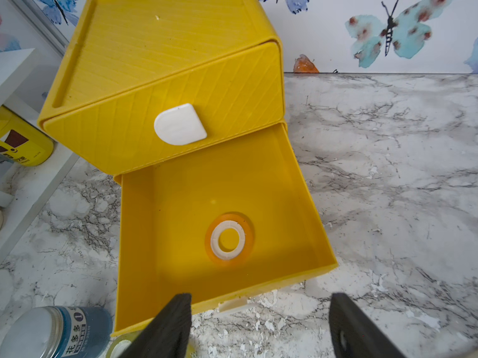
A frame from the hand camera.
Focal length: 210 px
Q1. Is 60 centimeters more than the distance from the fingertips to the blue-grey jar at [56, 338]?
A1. yes

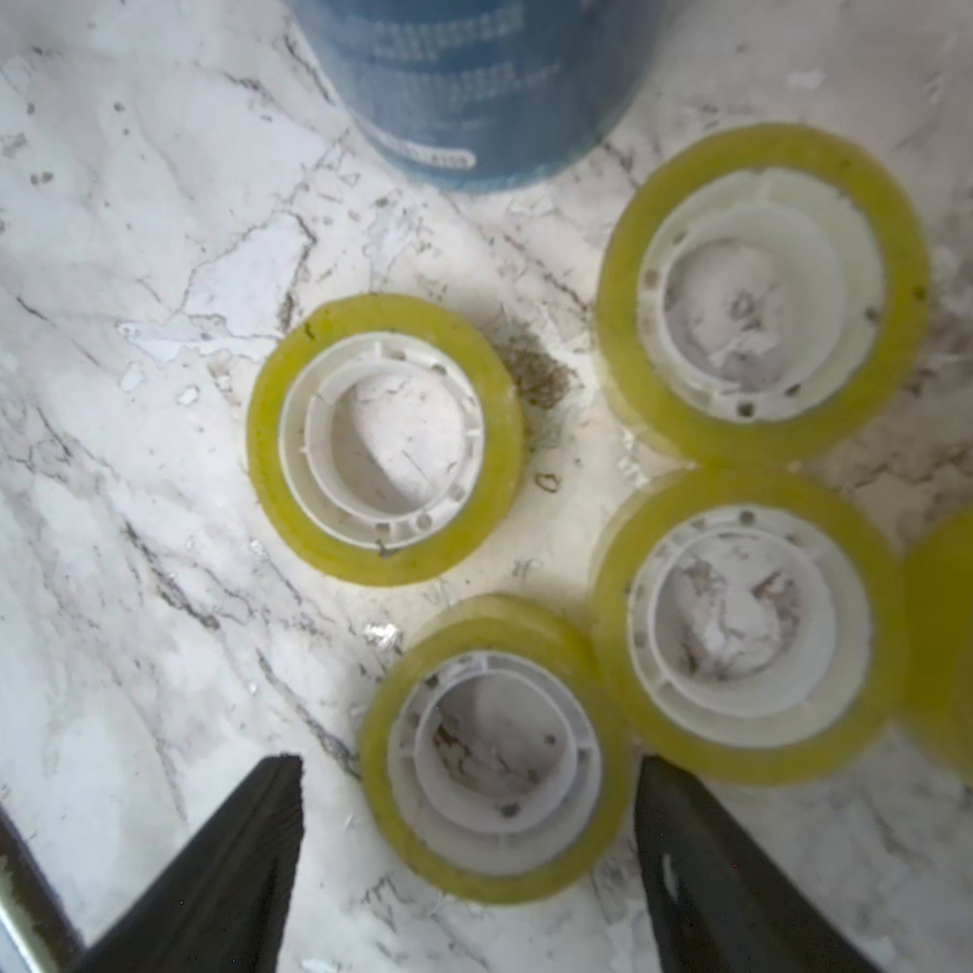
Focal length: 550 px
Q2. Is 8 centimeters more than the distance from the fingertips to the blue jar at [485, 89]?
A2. no

